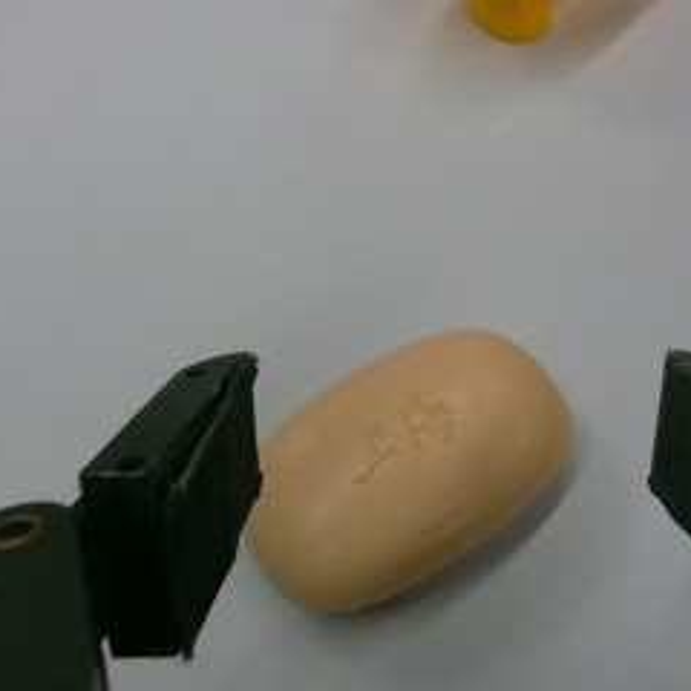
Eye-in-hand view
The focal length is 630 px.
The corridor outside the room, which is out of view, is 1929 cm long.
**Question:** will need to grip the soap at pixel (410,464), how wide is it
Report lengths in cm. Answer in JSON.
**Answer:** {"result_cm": 5.8}

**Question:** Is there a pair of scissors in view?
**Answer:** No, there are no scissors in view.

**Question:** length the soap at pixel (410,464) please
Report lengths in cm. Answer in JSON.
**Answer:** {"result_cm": 9.3}

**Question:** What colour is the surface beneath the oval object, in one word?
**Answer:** White

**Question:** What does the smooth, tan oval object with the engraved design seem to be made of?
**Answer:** Bar soap

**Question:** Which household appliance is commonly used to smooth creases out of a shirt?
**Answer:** A clothes iron

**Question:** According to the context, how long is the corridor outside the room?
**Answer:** 1929 cm

